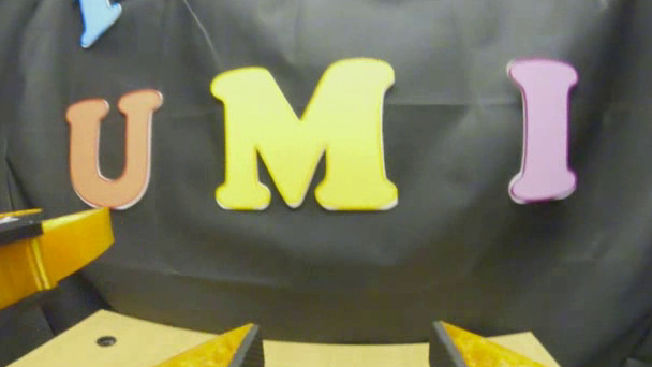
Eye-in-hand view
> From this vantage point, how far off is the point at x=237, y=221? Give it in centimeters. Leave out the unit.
69.1
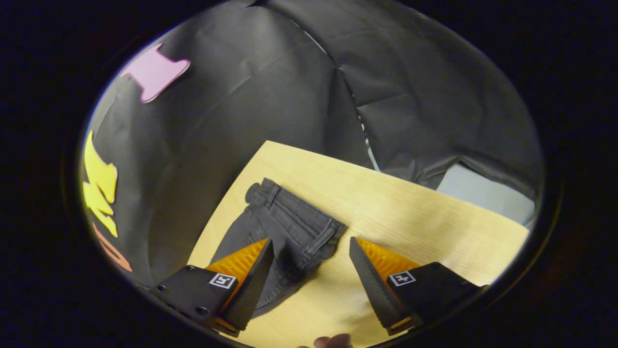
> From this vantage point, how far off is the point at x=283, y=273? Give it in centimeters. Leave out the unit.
13.4
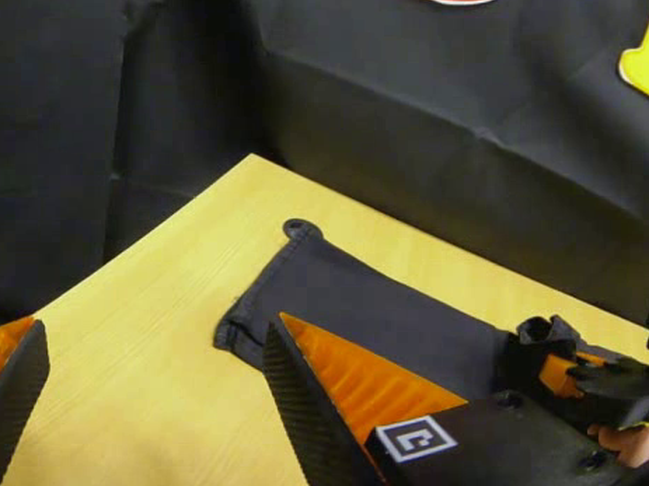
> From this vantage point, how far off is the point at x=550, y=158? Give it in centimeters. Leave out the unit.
56.9
